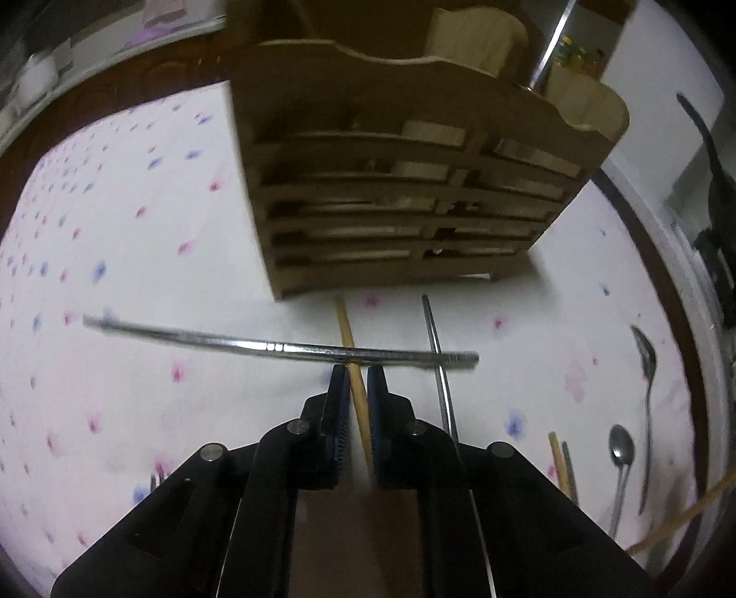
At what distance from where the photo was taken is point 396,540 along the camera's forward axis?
0.093m

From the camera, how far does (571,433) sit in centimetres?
12.3

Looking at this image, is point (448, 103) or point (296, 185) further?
point (296, 185)

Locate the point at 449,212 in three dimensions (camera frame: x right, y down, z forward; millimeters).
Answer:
(38, -36, 105)

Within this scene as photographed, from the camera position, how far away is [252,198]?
8.2 cm

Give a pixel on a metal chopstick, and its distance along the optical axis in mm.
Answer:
[281, 345], 128 mm

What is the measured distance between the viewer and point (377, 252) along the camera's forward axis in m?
0.122

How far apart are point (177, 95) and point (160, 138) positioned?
0.118m

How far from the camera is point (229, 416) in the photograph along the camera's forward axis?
0.359 feet

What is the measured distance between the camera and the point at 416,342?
13.8 cm

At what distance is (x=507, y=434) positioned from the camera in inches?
4.77

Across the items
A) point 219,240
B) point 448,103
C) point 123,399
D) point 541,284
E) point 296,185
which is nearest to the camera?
point 448,103

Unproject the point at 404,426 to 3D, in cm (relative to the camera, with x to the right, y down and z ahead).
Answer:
(1.5, 3.8, 8.0)

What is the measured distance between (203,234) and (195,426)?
108mm

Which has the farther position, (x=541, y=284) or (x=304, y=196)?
(x=541, y=284)

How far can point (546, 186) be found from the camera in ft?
0.310

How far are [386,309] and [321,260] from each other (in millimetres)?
44

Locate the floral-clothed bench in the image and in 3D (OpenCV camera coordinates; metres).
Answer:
[138,368], at (-0.108, 0.033, 0.110)

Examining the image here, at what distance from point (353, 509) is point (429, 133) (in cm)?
14.2
